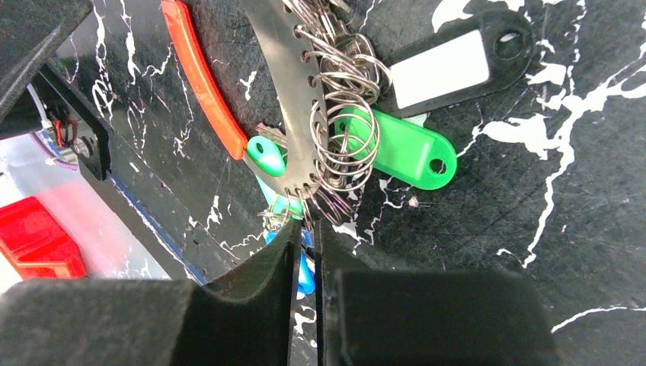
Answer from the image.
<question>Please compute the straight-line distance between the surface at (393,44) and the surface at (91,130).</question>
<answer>11.2 in</answer>
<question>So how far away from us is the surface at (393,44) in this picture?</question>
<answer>4.2 in</answer>
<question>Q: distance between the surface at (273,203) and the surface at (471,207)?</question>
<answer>3.9 in</answer>
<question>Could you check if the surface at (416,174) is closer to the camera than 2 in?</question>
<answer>No</answer>
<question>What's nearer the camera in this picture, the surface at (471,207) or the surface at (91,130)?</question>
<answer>The surface at (471,207)</answer>
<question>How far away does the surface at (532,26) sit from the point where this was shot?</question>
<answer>3.3 in</answer>
